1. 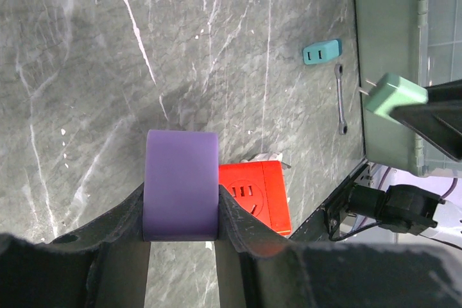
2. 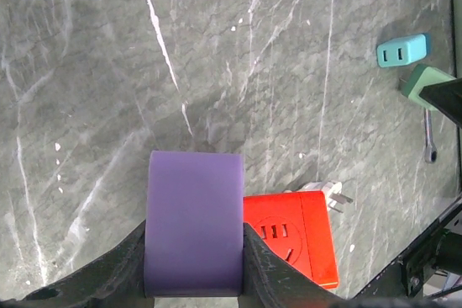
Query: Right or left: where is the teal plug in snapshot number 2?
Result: right
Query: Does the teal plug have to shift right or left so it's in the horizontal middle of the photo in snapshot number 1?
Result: left
